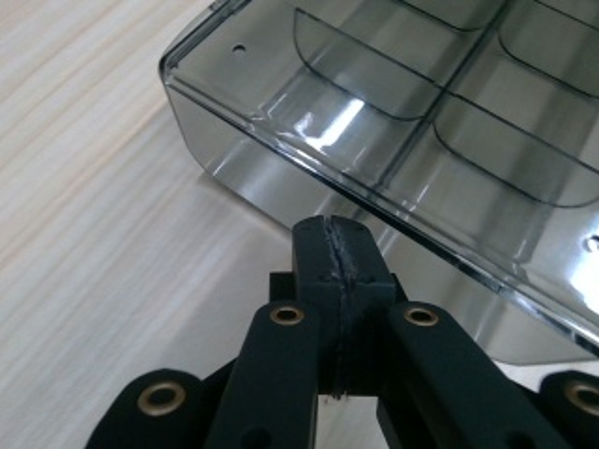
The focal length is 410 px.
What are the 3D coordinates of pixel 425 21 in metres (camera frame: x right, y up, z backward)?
(0.057, 0.091, -0.183)

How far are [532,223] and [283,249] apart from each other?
8.8cm

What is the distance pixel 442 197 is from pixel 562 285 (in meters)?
0.046

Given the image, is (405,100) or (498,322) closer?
(498,322)

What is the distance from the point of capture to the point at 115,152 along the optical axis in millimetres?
149

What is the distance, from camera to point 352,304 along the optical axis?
7.9cm

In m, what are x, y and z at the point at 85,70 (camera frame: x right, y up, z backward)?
(-0.087, 0.063, -0.163)

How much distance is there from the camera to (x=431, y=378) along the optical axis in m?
0.058

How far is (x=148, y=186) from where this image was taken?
0.144 m

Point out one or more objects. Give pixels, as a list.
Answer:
- smoky clear organiser box (457,141)

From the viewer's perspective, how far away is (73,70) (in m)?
0.163

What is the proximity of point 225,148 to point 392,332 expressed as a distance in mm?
102

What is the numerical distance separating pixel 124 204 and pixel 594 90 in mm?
194

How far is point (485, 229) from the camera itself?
0.139 meters

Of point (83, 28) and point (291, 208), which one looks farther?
point (83, 28)

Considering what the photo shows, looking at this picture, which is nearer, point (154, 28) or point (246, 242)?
point (246, 242)

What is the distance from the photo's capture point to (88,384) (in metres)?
0.118

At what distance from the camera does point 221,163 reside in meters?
0.148
